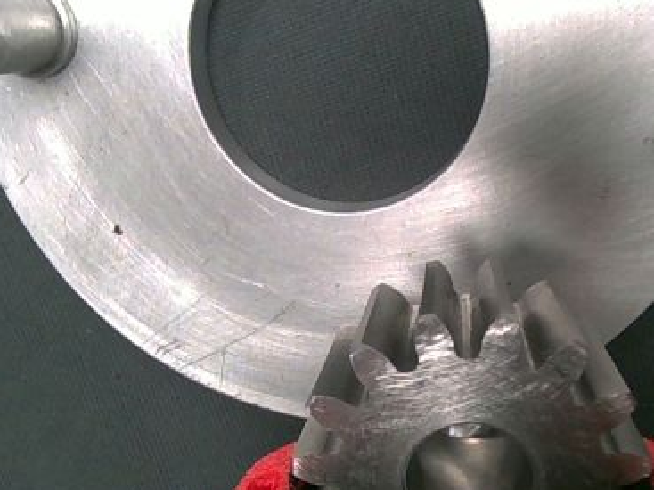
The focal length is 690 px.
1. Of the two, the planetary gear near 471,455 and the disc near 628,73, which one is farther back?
The disc.
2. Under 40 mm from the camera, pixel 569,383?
No.
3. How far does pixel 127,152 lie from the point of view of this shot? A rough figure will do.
About 128 mm.
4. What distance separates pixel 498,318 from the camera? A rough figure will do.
I'd say 76 mm.
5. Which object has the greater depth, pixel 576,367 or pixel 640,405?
That would be pixel 640,405.
